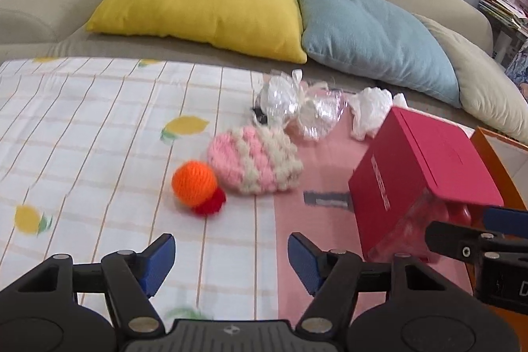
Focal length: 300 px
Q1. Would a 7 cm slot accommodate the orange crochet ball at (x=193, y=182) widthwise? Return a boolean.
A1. true

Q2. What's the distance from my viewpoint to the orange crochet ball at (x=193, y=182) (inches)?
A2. ~10.5 in

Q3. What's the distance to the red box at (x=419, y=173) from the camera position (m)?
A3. ~0.209 m

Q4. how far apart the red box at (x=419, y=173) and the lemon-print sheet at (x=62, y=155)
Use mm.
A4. ~377 mm

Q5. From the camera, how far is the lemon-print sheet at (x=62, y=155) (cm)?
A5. ~31.4 cm

